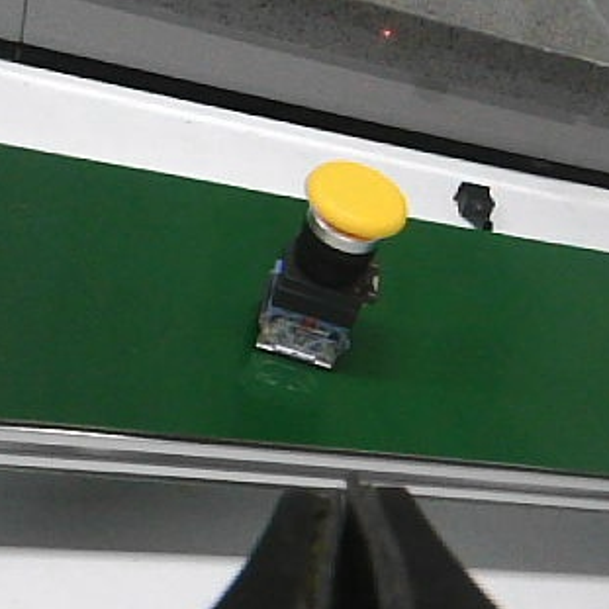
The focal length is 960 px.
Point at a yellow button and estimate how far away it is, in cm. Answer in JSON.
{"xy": [357, 198], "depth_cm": 33.1}
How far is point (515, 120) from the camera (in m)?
0.661
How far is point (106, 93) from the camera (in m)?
0.589
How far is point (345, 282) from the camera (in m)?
0.345
